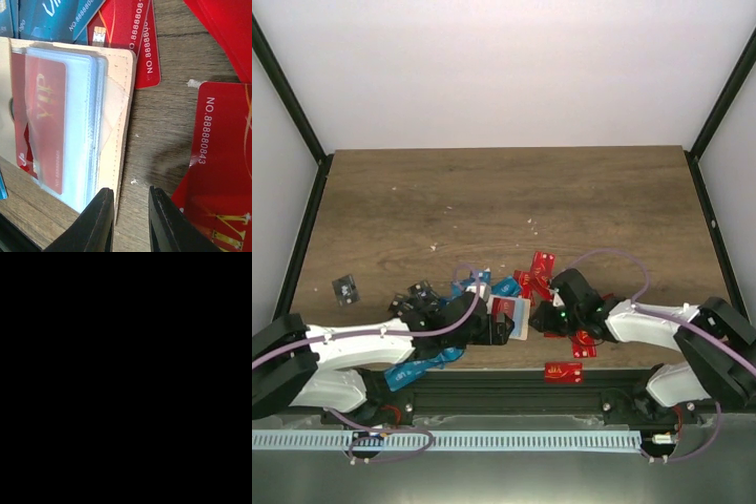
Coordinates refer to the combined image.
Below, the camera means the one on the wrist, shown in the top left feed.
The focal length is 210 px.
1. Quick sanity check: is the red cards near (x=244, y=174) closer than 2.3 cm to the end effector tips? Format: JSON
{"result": false}
